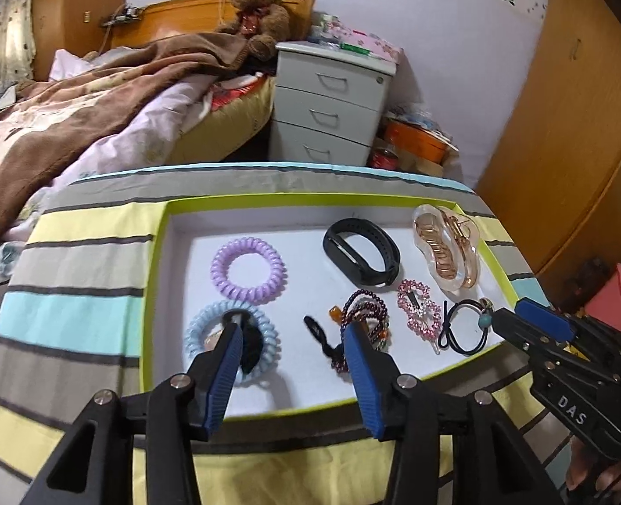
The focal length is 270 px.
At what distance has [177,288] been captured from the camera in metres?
0.17

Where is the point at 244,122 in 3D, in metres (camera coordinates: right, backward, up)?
(-0.209, -0.792, 0.426)

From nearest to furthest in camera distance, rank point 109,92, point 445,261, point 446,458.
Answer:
point 446,458 → point 445,261 → point 109,92

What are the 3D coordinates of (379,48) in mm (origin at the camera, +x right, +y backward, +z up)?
(300, -849, 834)

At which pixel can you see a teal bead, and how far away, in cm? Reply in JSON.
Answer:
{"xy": [485, 320], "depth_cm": 19.0}

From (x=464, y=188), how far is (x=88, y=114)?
89.8cm

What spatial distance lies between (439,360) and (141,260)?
0.23 m

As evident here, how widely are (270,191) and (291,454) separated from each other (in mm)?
221

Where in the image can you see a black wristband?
(361, 252)

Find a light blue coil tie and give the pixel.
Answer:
[199, 335]

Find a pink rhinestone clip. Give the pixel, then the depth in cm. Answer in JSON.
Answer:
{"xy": [419, 313], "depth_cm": 19.1}

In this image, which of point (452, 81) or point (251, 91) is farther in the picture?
point (452, 81)

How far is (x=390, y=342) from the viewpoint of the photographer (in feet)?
0.57

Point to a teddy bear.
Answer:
(258, 14)

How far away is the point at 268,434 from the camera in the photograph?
0.403 ft

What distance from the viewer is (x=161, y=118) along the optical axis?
1.510ft

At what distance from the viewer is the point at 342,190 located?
28.0cm

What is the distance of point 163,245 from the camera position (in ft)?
0.54

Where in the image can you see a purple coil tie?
(248,268)

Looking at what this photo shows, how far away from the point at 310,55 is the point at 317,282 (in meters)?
0.84

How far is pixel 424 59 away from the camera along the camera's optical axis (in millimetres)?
929

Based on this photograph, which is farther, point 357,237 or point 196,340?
point 357,237

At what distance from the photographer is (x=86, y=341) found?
4.98 inches
